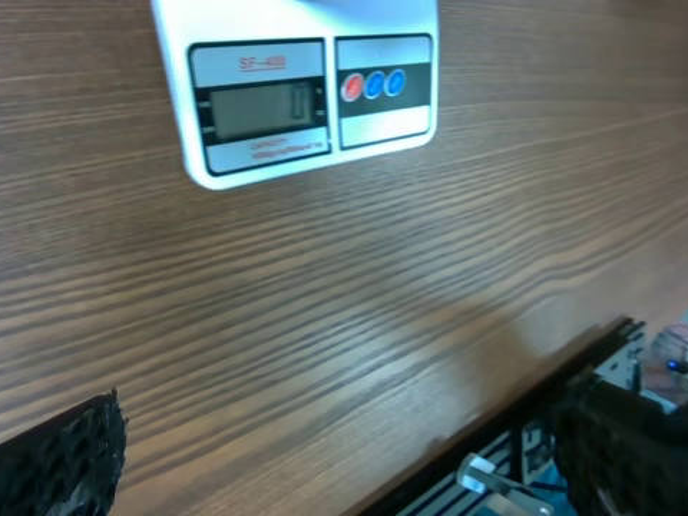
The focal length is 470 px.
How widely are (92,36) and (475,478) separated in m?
0.379

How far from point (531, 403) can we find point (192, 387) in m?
0.309

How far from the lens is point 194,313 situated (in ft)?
0.760

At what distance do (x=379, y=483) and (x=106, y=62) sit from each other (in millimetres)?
307

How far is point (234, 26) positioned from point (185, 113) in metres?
0.042

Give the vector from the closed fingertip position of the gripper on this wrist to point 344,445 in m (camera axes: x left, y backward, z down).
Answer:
(0.000, -0.212, 0.090)

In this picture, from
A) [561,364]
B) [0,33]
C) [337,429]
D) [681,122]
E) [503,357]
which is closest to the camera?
[0,33]

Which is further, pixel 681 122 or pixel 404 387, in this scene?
pixel 681 122

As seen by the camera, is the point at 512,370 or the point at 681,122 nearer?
the point at 512,370

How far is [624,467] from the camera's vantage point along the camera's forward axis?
0.077 metres

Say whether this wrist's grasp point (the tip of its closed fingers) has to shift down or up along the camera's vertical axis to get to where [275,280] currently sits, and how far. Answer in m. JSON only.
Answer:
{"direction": "up", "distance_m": 0.022}

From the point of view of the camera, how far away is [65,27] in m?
0.180

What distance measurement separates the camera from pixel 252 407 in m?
0.261

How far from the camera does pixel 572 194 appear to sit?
0.408 metres

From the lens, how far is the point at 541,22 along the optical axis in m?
0.340

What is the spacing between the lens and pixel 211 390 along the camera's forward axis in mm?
245

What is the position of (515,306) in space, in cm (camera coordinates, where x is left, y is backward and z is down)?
(-14.5, -39.0, 4.0)

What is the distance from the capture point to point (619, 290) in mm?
498

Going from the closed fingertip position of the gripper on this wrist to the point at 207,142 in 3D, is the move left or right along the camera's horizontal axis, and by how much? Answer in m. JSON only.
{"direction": "left", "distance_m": 0.060}

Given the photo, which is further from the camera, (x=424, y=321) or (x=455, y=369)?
(x=455, y=369)

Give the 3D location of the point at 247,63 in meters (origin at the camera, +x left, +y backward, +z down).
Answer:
(0.042, -0.201, -0.084)

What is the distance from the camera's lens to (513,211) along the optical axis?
1.194 feet

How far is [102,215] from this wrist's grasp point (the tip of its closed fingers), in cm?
15.6

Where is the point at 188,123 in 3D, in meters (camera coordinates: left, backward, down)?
(0.065, -0.196, -0.056)

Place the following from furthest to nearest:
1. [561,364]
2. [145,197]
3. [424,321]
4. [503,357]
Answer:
[561,364], [503,357], [424,321], [145,197]

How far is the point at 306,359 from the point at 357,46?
0.569 ft

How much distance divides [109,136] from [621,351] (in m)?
0.496
